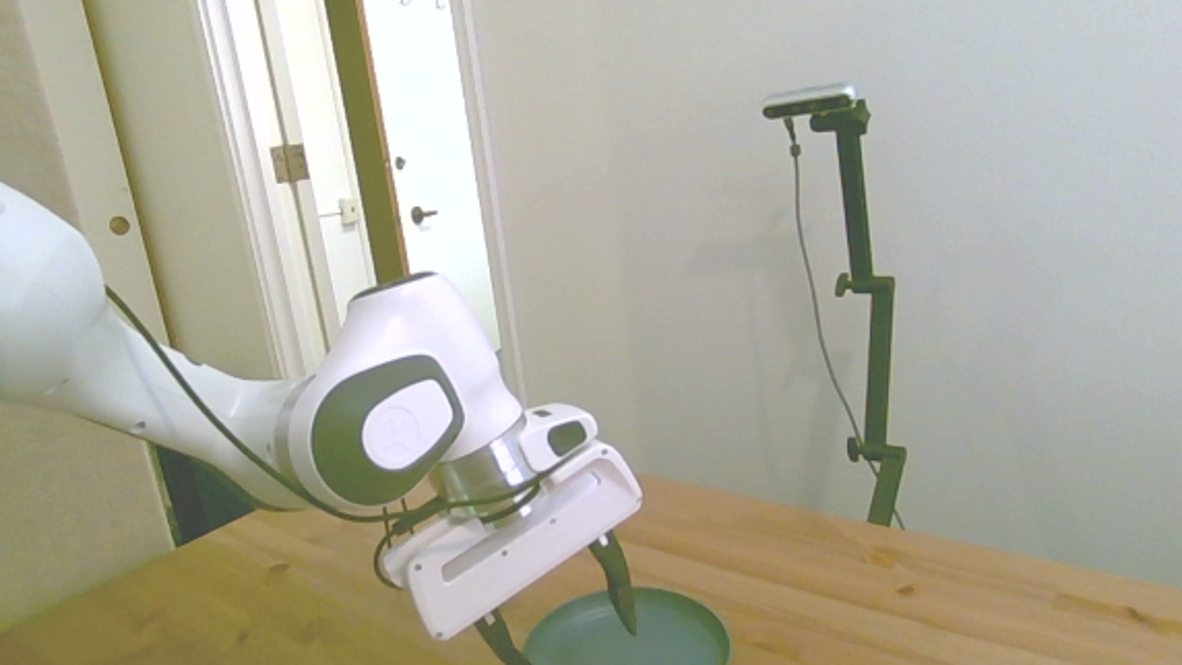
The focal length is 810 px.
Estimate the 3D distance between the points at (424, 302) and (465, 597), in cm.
22.4
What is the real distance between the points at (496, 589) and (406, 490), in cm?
14.0
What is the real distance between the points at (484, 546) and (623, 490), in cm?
11.9
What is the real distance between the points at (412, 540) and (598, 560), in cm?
15.2
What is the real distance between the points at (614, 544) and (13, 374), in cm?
43.5
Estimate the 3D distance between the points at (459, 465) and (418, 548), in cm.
7.1
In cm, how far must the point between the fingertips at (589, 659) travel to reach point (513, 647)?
7.6
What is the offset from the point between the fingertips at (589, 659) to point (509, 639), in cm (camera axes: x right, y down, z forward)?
-6.4, -3.2, -4.0
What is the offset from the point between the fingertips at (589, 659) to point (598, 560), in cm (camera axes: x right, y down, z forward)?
0.6, -8.6, -1.5
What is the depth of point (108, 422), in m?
0.52
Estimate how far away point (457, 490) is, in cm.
58.9
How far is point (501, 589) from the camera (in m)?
0.62
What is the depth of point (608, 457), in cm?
63.7
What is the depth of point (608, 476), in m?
0.64
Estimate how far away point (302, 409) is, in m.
0.51
